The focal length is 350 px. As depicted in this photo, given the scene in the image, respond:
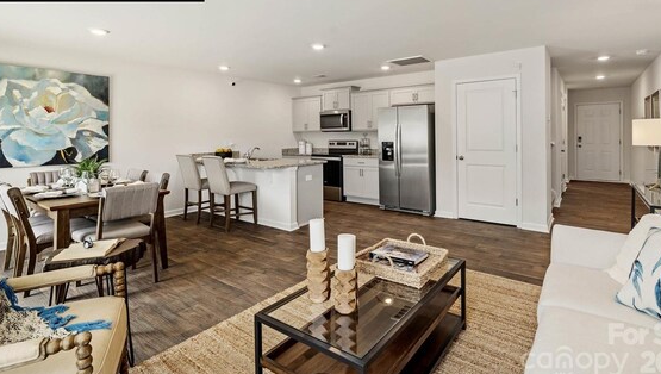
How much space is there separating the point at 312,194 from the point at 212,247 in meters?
1.60

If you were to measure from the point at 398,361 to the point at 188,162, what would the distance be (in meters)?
4.44

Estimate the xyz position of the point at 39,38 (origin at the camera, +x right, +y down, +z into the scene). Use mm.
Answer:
(-3165, -1626, 4018)

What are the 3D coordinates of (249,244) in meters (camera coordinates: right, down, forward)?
(-0.93, 0.67, 4.19)

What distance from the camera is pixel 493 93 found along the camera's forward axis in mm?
4667

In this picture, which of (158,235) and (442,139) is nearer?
(158,235)

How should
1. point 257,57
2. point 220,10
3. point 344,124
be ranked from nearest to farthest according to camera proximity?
point 220,10 → point 257,57 → point 344,124

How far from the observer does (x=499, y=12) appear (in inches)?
122

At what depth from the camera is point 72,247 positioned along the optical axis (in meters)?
2.26

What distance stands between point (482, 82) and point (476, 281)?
302 centimetres

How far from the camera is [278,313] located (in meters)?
1.59

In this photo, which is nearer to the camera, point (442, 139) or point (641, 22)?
point (641, 22)

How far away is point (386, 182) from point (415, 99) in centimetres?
153

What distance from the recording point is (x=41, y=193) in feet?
10.8

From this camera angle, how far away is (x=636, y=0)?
9.22ft

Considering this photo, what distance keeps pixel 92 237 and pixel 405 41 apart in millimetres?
3673

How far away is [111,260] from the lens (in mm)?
2280

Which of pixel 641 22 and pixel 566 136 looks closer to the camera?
pixel 641 22

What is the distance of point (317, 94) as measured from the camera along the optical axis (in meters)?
7.47

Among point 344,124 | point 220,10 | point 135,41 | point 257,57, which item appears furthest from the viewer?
point 344,124

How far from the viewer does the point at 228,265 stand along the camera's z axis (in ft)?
11.7

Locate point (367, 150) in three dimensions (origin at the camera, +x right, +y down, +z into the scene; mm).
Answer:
(750, -730, 7029)

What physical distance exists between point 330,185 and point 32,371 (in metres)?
5.98
